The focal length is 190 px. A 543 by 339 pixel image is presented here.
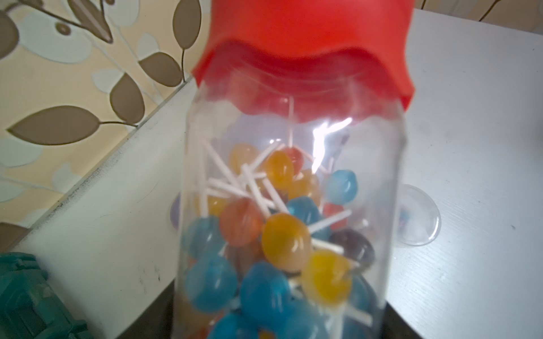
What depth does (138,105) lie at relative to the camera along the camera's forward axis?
1.472 ft

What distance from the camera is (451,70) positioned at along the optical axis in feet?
1.281

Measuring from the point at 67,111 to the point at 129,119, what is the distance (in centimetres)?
10.2

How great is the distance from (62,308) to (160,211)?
6.70 inches

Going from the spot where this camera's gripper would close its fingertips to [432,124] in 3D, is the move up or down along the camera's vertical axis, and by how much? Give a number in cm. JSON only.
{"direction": "up", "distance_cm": 12.7}

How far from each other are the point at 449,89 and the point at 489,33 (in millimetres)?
193

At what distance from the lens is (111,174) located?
39.5 cm

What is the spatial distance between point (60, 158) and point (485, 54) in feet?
2.929

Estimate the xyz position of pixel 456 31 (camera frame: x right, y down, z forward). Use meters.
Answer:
(0.426, -0.297, 0.434)

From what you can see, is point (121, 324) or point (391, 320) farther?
point (121, 324)

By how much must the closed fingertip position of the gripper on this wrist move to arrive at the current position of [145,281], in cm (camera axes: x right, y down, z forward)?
(-19.7, 11.5, 20.2)

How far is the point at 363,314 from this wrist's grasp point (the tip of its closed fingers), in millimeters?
42

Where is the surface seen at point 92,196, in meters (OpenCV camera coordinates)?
(-0.358, 0.051, 0.379)

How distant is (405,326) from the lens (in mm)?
60

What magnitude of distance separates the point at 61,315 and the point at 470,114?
2.353ft

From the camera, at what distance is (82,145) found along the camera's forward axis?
396 mm

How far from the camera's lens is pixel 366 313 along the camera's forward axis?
0.241 feet

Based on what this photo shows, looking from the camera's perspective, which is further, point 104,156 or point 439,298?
point 104,156

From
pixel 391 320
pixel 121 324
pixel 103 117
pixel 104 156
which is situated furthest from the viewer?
pixel 104 156

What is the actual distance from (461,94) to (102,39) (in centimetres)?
68.4

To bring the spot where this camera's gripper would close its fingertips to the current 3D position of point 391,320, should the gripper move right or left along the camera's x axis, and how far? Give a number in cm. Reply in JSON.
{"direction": "right", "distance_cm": 4.0}

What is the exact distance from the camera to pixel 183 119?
43.1cm

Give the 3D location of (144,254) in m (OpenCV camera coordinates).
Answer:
(-0.212, 0.134, 0.316)

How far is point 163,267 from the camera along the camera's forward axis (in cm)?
30.3

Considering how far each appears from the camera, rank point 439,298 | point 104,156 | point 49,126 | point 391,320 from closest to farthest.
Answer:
point 391,320, point 439,298, point 49,126, point 104,156

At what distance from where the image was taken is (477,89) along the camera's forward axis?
36.3 centimetres

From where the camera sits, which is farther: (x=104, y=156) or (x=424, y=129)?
(x=104, y=156)
